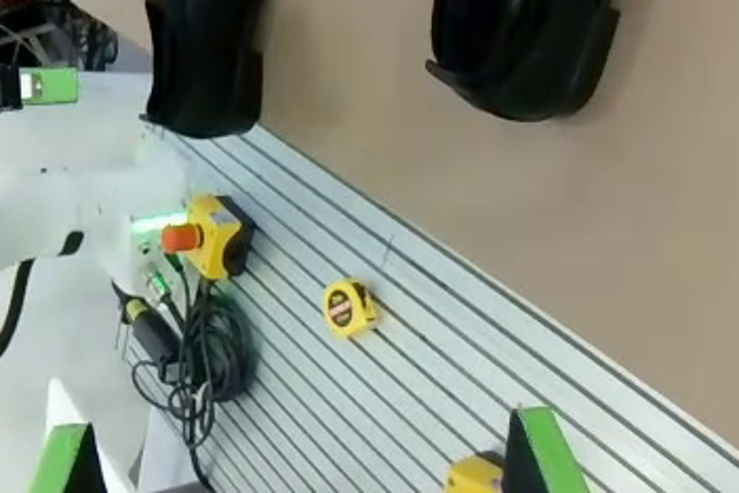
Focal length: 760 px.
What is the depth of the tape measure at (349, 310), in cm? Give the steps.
True size ≈ 5.7 cm
Endpoints: (335, 282), (360, 331)
Size in the image = √((360 − 335)² + (331 − 282)²) = 55 px
Depth = focal length × true size / size in the image = 760 × 5.7 / 55 = 78.8 cm
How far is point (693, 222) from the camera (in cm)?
37.2
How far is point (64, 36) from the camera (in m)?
3.401
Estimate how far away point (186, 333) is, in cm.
102.4
